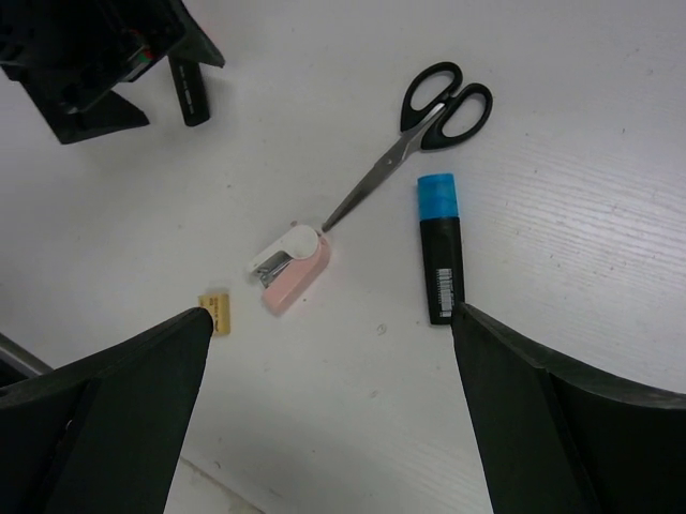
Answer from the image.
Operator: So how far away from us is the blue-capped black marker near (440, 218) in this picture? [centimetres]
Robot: 28.9
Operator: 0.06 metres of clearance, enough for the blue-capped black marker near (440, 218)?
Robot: Yep.
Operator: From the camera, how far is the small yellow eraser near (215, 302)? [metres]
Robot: 0.334
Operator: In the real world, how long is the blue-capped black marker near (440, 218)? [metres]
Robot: 0.103
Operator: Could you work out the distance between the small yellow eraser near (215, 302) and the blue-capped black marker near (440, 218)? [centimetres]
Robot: 18.3
